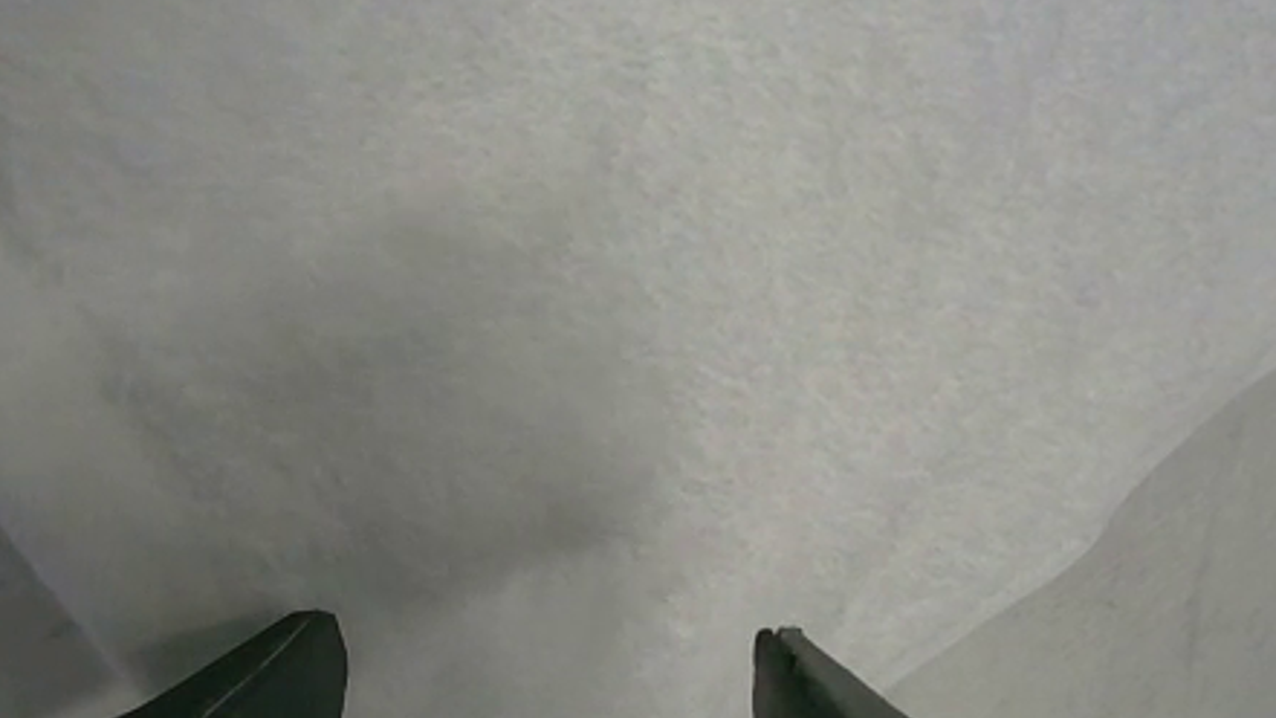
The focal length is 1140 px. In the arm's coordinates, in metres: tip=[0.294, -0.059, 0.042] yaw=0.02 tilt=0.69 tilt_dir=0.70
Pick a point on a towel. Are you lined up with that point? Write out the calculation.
Towel: pixel (620, 244)
Spot straight below the gripper: (466, 575)
Error right in the image ≈ 0.026 m
Error up in the image ≈ 0.045 m
Image right, in the arm's axes = (cos(yaw), sin(yaw)) = (cos(0.02), sin(0.02)) = (1.000, 0.020)
Image up, in the arm's axes = (-sin(yaw), cos(yaw)) = (-0.020, 1.000)
Move = error right · image right + error up · image up = 0.026 · (1.000, 0.020) + 0.045 · (-0.020, 1.000) = (0.025, 0.046) m
Target = tip + move = (0.294, -0.059) + (0.025, 0.046) = (0.319, -0.013) m
Length of the move = √(0.025² + 0.046²) = 0.052 m
Lined up (within 0.02 m)? 0.052 ≥ 0.02, so no
